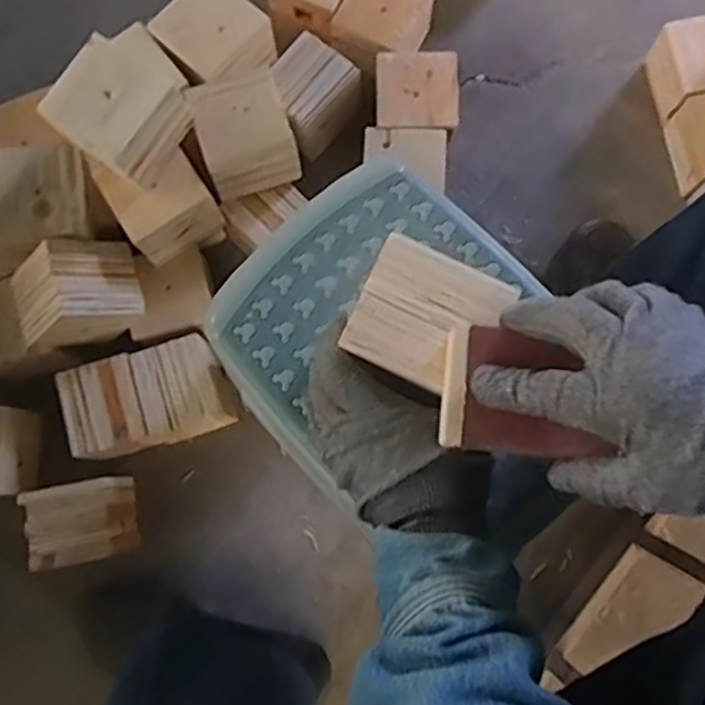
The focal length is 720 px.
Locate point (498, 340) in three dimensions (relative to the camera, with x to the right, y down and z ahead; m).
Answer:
(0.085, -0.007, 0.419)

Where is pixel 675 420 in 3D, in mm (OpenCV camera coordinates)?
(154, 32, 341)

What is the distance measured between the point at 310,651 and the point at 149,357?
36.4 centimetres

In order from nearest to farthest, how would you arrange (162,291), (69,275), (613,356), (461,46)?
(613,356) → (69,275) → (162,291) → (461,46)

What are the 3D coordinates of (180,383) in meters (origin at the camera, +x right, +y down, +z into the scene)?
(-0.187, 0.034, 0.777)

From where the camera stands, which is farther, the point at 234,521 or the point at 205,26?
the point at 234,521

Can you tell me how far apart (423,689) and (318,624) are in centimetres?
47.9

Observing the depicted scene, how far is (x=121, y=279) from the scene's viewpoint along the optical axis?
772mm

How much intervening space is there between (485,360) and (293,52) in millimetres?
549

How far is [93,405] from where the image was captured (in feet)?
2.591

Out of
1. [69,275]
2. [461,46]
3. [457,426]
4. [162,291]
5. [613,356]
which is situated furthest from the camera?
[461,46]

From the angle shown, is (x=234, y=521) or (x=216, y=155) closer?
(x=216, y=155)

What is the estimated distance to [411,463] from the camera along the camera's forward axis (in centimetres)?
43.8

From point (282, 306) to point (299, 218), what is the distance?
4.99 inches

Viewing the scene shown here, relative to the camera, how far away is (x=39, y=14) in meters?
0.980

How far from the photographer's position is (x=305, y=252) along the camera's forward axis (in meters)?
0.566

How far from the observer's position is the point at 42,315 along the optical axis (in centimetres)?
73.9

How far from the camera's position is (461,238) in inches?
22.22

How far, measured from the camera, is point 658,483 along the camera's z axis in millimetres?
358

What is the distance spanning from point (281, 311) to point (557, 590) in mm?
448

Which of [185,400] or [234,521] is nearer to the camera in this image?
[185,400]

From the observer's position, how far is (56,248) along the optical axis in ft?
2.419

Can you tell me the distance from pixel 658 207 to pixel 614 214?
0.172 feet
